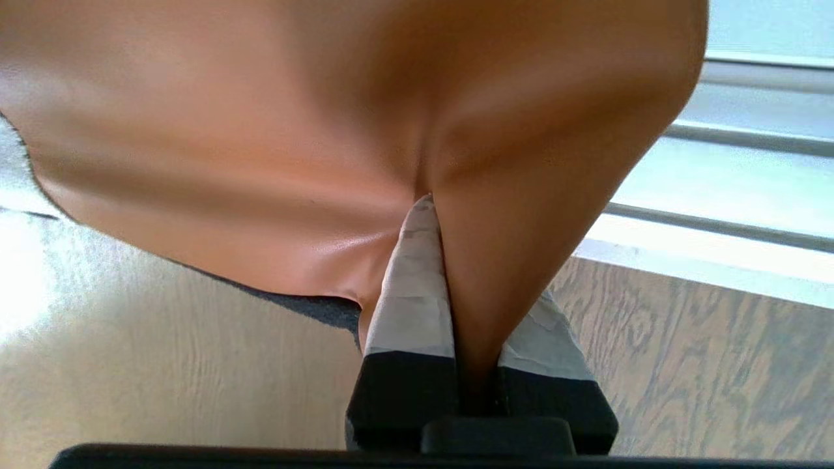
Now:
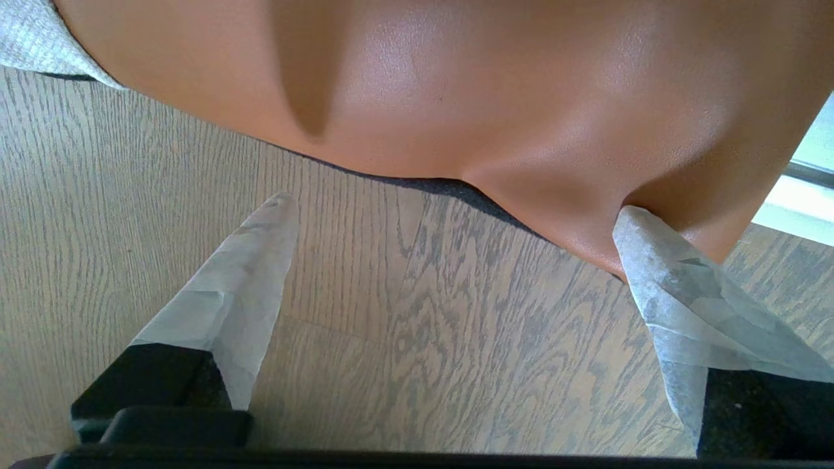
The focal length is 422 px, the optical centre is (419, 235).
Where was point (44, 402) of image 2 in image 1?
out of view
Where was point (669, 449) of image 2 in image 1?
out of view
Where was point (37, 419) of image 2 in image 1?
out of view
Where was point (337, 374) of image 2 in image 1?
out of view
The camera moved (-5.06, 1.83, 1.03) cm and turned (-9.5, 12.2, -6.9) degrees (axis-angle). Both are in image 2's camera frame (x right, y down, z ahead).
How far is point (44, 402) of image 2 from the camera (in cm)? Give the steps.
Match in image 1: out of view, so can't triangulate
Estimated depth ≈ 47.7 cm
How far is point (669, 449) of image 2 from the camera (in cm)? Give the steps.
Match in image 1: out of view, so can't triangulate
Estimated depth ≈ 39.6 cm
